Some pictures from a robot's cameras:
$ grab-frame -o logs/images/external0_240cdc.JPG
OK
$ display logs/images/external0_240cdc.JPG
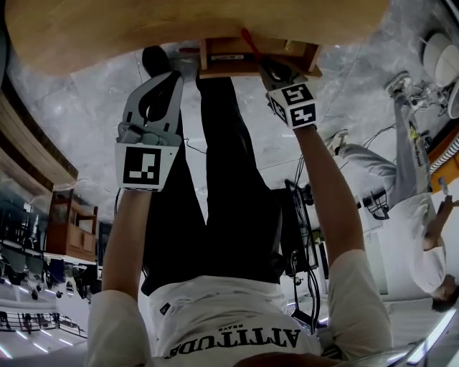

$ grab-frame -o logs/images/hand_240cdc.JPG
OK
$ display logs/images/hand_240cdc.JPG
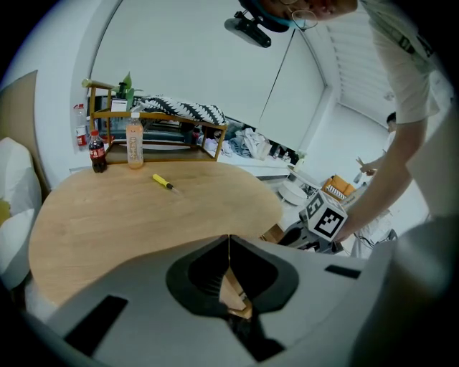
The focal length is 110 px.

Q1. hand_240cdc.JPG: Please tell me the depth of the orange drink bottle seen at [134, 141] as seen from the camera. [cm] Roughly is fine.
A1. about 31 centimeters

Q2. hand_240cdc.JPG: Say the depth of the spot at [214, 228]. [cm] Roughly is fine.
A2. about 29 centimeters

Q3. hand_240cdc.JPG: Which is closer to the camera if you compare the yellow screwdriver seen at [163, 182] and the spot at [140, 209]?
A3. the spot at [140, 209]

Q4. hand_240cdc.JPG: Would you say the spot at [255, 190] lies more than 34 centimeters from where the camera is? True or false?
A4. true

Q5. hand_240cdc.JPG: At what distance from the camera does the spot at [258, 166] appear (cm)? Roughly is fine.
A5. about 155 centimeters

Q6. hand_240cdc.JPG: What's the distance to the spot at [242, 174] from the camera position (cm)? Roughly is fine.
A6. about 67 centimeters

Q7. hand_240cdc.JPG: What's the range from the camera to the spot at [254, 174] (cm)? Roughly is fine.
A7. about 161 centimeters

